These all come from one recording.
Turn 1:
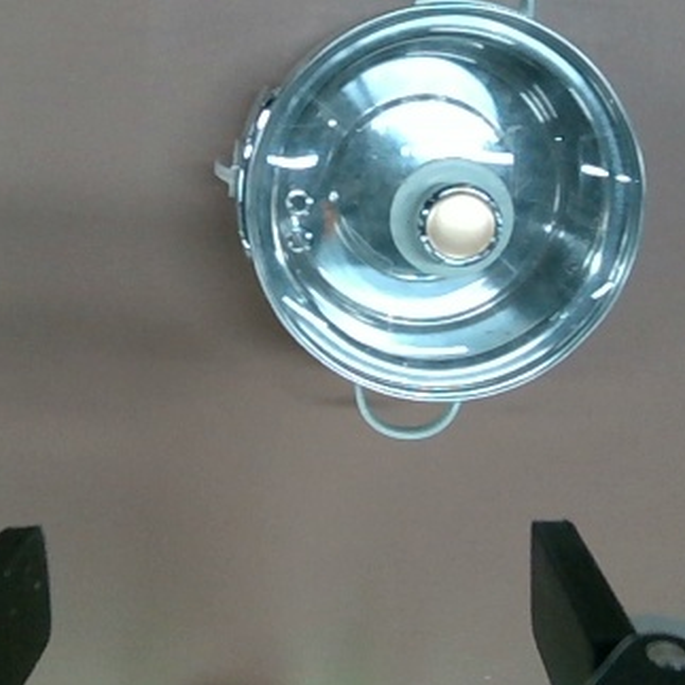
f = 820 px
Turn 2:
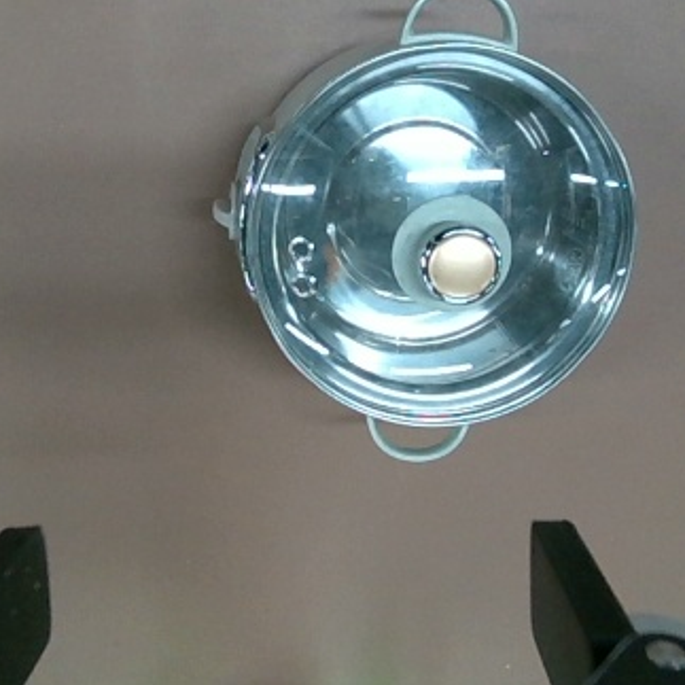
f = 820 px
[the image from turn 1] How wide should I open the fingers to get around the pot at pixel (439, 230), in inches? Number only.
9.6

